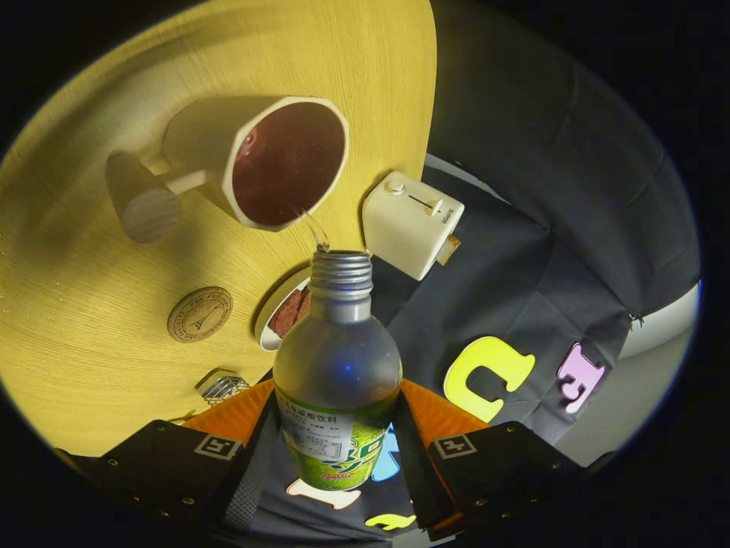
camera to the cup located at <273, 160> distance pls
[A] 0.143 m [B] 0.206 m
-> A
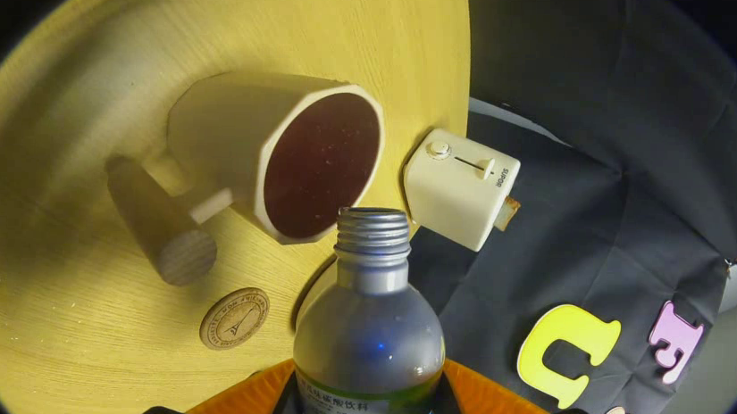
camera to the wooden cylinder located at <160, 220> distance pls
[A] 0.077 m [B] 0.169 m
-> A
